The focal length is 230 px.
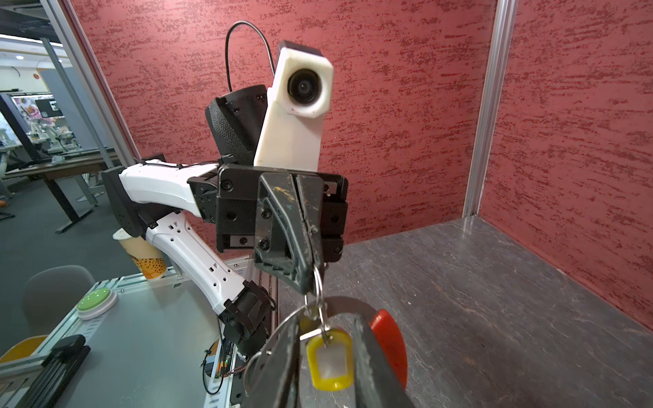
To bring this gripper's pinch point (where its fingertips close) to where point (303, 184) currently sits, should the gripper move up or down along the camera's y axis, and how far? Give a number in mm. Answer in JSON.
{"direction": "up", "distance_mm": 59}

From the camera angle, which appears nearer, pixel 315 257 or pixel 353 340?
pixel 353 340

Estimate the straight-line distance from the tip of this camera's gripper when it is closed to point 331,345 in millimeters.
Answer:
9

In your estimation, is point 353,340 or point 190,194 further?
point 190,194

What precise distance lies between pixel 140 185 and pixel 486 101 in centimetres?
88.8

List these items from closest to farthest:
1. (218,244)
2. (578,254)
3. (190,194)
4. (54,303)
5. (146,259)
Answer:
(218,244), (190,194), (578,254), (146,259), (54,303)

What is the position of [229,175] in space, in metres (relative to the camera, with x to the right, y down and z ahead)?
(-0.063, -0.014, 0.154)

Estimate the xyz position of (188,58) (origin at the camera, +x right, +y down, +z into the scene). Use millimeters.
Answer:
(-316, -308, 540)

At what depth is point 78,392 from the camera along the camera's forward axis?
1.523ft

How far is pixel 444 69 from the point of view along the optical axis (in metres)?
0.65

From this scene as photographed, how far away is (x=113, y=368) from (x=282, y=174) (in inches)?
25.85

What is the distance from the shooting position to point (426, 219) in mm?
857

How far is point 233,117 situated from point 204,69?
43.8 centimetres

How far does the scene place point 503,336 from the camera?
1.508ft

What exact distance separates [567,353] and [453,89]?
628 mm

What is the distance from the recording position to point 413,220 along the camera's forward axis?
847 millimetres

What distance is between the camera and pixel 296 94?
146mm

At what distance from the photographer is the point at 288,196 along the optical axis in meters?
0.14

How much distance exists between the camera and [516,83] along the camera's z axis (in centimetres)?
62.4

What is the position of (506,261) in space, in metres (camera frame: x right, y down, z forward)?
(0.501, 0.163, 0.622)

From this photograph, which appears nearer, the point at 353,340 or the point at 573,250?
the point at 353,340

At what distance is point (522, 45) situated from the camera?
59.2 centimetres

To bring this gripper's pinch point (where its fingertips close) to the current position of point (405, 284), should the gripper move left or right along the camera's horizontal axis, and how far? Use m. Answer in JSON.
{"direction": "right", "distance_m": 0.217}

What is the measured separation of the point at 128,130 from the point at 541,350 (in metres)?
1.01

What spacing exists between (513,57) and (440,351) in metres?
0.72

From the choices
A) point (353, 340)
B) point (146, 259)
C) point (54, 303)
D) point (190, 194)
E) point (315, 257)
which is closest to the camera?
point (353, 340)

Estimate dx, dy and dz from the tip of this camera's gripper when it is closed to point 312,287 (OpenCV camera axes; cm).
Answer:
(-0.4, -1.1, 1.4)
